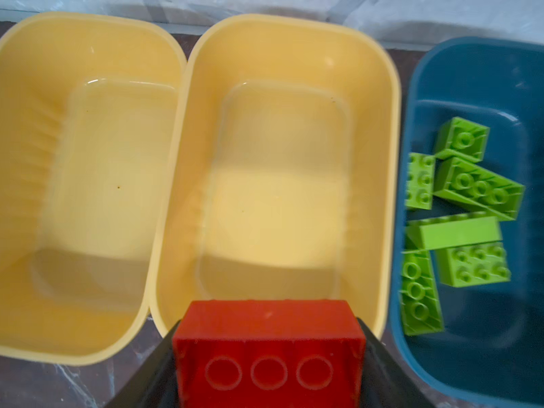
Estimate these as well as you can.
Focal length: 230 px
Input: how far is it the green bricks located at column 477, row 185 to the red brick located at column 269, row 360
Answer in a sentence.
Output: It comes to 24 cm.
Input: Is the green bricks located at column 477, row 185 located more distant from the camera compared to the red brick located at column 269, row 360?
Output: yes
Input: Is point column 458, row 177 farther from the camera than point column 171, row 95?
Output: no
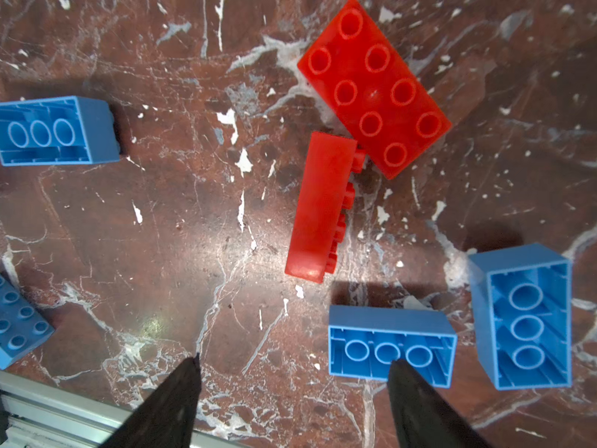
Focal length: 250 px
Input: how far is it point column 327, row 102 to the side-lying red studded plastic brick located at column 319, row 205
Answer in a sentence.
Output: It comes to 4 cm.
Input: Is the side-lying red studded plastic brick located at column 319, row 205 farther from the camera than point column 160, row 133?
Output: no
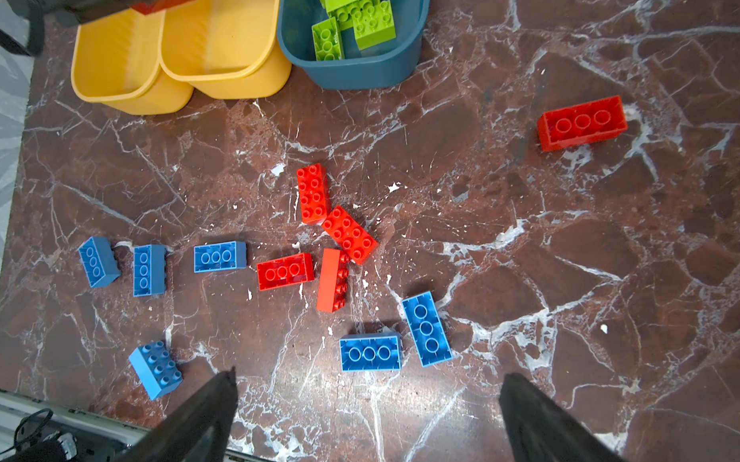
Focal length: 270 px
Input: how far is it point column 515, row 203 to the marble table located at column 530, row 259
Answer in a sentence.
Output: It comes to 6 cm.
